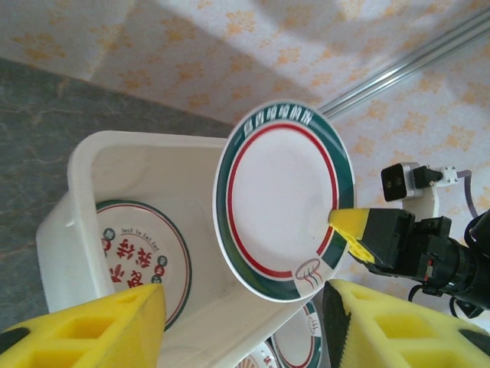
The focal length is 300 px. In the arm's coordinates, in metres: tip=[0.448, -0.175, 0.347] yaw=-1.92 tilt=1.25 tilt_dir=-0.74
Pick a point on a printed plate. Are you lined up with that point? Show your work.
Printed plate: at (142, 257)
Going straight down, the gripper lands: left of the picture
Error right in the picture: about 0.126 m
Error up in the picture: about 0.131 m
Picture right, in the arm's axes = (cos(yaw), sin(yaw)) = (cos(-1.92), sin(-1.92)) = (-0.342, -0.940)
Picture up, in the arm's axes = (-sin(yaw), cos(yaw)) = (0.940, -0.342)
Move = error right * picture right + error up * picture up = 0.126 * (-0.342, -0.940) + 0.131 * (0.940, -0.342) = (0.080, -0.163) m
Target = tip + move = (0.448, -0.175) + (0.080, -0.163) = (0.528, -0.338) m
Length of the move = sqrt(0.080^2 + (-0.163)^2) = 0.182 m
Lined up (within 0.02 m)? 0.182 >= 0.02, so no
